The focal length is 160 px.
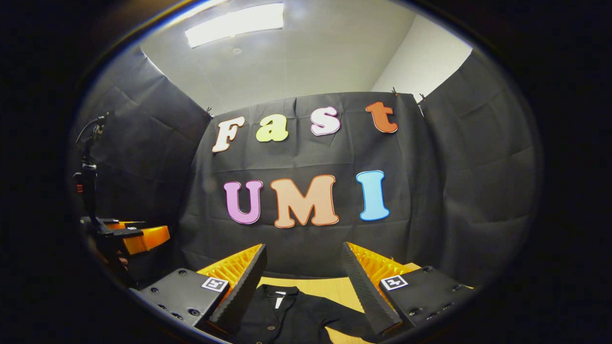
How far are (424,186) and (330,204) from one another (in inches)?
19.64

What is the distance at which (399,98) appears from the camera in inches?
30.12

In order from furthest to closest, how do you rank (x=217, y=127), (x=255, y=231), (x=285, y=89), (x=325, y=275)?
(x=285, y=89)
(x=217, y=127)
(x=255, y=231)
(x=325, y=275)

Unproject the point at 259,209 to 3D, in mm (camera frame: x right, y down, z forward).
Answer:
(-228, 204, 737)

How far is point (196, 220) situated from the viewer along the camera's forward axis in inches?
27.82

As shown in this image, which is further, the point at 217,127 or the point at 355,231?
the point at 217,127

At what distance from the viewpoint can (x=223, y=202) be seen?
2.496 ft

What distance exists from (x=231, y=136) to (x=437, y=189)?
118.9cm

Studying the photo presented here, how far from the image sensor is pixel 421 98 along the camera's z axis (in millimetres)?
671

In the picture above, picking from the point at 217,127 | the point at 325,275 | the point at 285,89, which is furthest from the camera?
the point at 285,89

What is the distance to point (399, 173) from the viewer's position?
683mm

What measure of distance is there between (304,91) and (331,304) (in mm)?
1480

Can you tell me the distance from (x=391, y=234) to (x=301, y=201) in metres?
0.471

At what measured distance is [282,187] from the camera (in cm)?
75.0

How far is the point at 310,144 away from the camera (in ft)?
2.593

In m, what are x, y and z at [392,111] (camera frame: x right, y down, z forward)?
(0.491, -0.403, 0.761)

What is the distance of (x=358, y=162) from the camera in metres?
0.729

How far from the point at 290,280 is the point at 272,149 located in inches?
28.34

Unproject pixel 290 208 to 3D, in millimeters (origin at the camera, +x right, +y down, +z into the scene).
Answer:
(-72, 190, 719)

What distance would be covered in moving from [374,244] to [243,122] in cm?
101.9

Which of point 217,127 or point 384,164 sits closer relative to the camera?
point 384,164

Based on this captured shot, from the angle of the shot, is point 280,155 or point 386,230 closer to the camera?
point 386,230

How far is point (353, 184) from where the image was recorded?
703 millimetres
